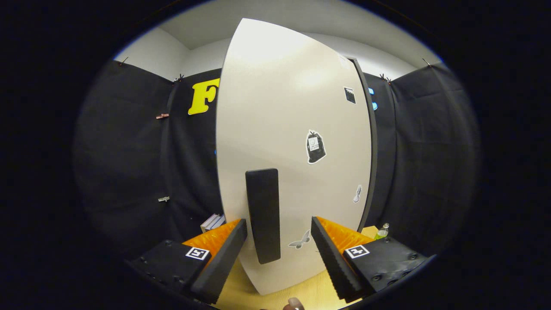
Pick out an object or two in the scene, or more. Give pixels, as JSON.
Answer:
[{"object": "wooden floor", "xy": [314, 292]}]

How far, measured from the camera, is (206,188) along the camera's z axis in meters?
0.795

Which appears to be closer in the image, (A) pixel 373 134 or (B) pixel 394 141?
(A) pixel 373 134

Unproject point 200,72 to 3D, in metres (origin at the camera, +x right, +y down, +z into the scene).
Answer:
(-0.607, -0.790, 0.754)

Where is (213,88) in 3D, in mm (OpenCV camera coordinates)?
(-441, -554, 758)

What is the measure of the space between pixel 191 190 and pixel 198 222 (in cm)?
28.6

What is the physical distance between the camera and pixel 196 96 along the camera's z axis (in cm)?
76.1

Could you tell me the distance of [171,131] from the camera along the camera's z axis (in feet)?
2.469

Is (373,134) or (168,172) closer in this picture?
(373,134)

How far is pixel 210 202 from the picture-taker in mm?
804

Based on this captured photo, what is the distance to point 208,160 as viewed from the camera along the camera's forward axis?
0.803 metres

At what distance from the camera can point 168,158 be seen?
2.462 feet

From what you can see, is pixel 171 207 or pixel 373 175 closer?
pixel 373 175

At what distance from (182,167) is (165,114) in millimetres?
468

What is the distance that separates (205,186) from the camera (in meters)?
0.794

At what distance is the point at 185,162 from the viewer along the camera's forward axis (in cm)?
76.8

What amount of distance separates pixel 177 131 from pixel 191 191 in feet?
1.550

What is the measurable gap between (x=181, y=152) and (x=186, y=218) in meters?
0.545
